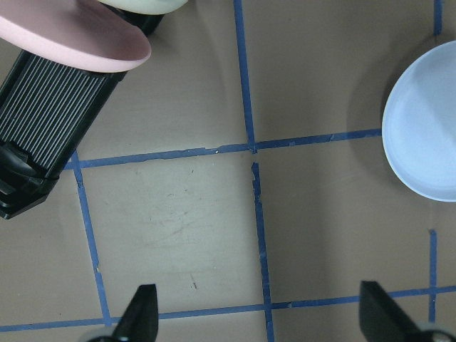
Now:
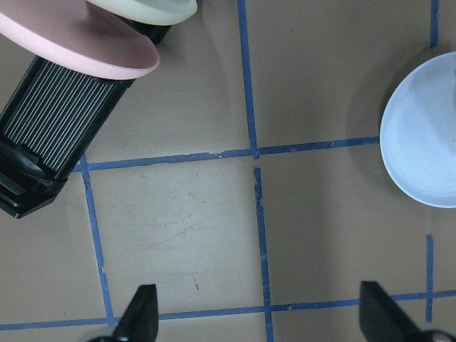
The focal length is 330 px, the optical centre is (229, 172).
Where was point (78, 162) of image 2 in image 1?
[69, 160]
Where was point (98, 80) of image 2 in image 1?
[88, 74]
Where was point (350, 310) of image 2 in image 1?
[351, 307]
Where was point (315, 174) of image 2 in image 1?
[315, 168]
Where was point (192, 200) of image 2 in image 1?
[188, 197]
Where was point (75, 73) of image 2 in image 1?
[64, 67]
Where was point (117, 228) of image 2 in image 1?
[112, 227]
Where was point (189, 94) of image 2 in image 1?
[184, 87]
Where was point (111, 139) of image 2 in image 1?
[103, 135]
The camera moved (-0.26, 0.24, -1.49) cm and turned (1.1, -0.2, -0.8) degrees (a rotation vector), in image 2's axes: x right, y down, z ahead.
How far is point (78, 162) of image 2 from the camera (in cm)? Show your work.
Same point in image 1: (69, 160)
Lens distortion: small
With the camera's turn undone = (69, 160) rotated by (-1.1, 0.2, 0.8) degrees = (71, 164)
Shift in x = 71 - 78 = -7 px, too small to triangulate
Depth ≈ 46.1 cm
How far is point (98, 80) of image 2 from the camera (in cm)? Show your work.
Same point in image 1: (88, 74)
Lens distortion: small
With the camera's turn undone = (88, 74) rotated by (-1.1, 0.2, 0.8) degrees = (91, 79)
Shift in x = 91 - 98 = -7 px, too small to triangulate
Depth ≈ 41.1 cm
